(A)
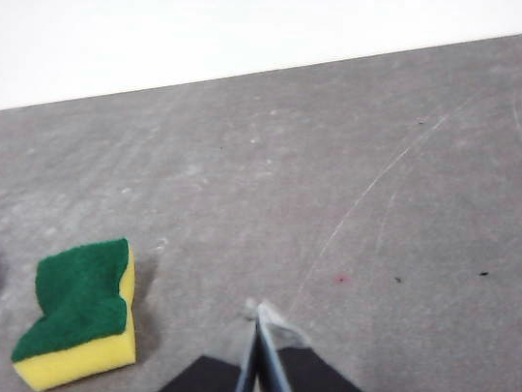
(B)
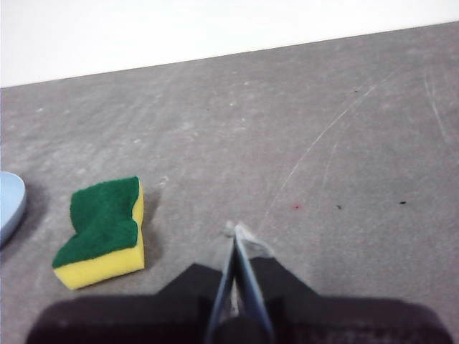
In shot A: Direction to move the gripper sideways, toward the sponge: left.
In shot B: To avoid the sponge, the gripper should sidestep right.
